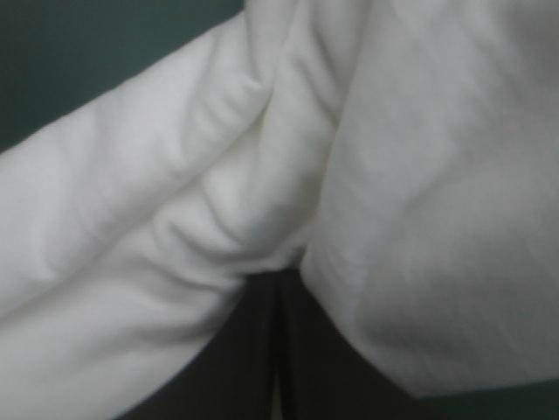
**The surface at (x=17, y=301) is less than 0.06m from camera, true?
Options: No | Yes**
No

**I'd like the distance from the camera to the surface at (x=256, y=246).
Options: 0.110m | 0.024m | 0.234m | 0.052m**
0.110m

**Give the depth of the surface at (x=56, y=216) relative to the camera.
Options: 0.055m | 0.109m | 0.028m**
0.109m

**Could you tell me how far apart the surface at (x=250, y=152) and the surface at (x=256, y=246) really are?
Options: 0.007m | 0.013m | 0.043m | 0.024m**
0.024m

**The surface at (x=298, y=310) is how far from the camera?
Options: 0.093m | 0.147m | 0.233m**
0.093m

**I'd like the distance from the camera to the surface at (x=255, y=118).
Options: 0.191m | 0.106m**
0.106m

**What's the distance between the surface at (x=298, y=310) and the surface at (x=353, y=294)?
Options: 0.044m | 0.021m | 0.090m | 0.188m**
0.021m

**What's the spatial distance between the surface at (x=17, y=301) and the surface at (x=255, y=118)?
Options: 0.150m | 0.588m | 0.076m | 0.297m**
0.076m

